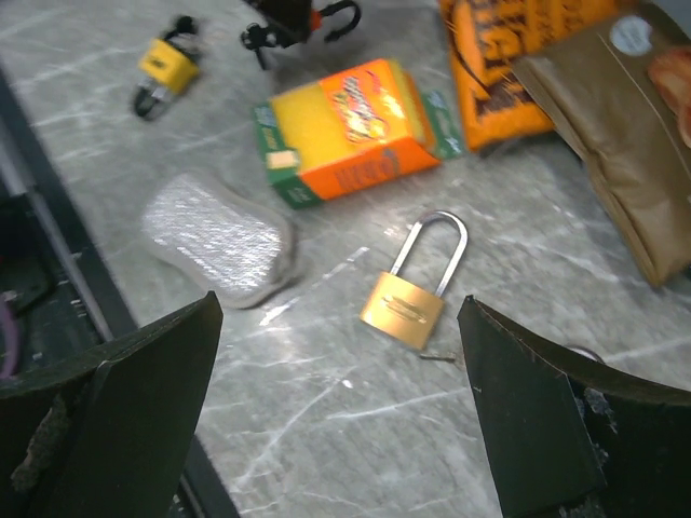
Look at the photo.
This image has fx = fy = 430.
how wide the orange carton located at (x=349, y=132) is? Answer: 0.094 metres.
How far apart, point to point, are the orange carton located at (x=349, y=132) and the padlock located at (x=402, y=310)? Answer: 0.145 metres.
